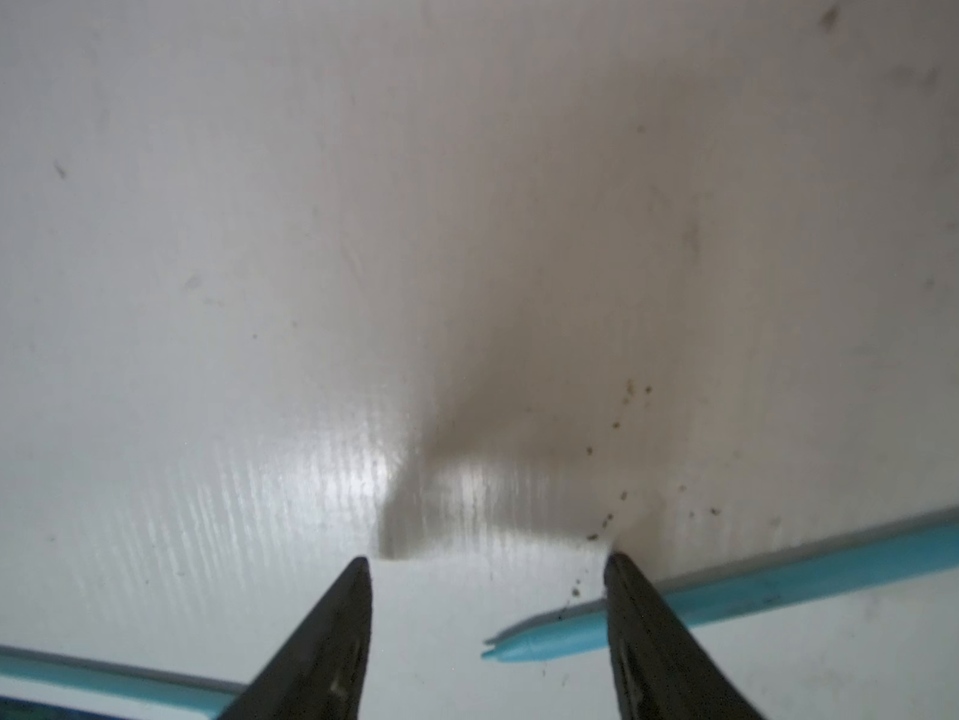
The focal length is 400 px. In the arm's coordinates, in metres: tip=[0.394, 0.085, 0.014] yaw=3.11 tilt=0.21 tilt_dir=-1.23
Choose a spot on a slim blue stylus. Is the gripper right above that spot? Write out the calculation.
Slim blue stylus: pixel (904, 561)
Spot straight below the gripper: (480, 576)
Gap right in the image: about 0.091 m
Gap up in the image: about 0.013 m
Image right, in the arm's axes = (cos(yaw), sin(yaw)) = (cos(3.11), sin(3.11)) = (-1.000, 0.032)
Image up, in the arm's axes = (-sin(yaw), cos(yaw)) = (-0.032, -1.000)
Move = gap right * image right + gap up * image up = 0.091 * (-1.000, 0.032) + 0.013 * (-0.032, -1.000) = (-0.091, -0.010) m
New position = tip + move = (0.394, 0.085) + (-0.091, -0.010) = (0.303, 0.075) m
Distance to move = sqrt((-0.091)^2 + (-0.010)^2) = 0.092 m
Lined up (within 0.02 m)? 0.092 >= 0.02, so no
